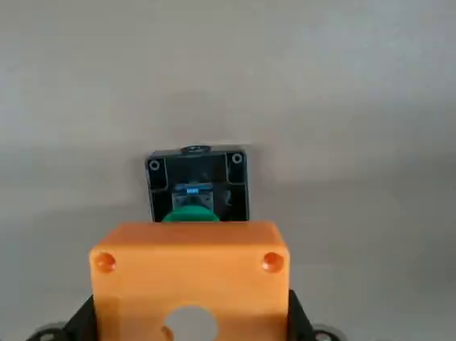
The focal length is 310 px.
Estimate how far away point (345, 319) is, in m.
0.291
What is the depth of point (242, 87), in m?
0.232
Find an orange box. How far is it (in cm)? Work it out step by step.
Position in the image: (152, 269)
Endpoints: (94, 302), (287, 302)
Size in the image = 287 − 94 = 193 px
True size ≈ 7.5 cm
Distance from the camera = focal length × true size / size in the image = 310 × 7.5 / 193 = 12.0 cm
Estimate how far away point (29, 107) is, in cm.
23.1
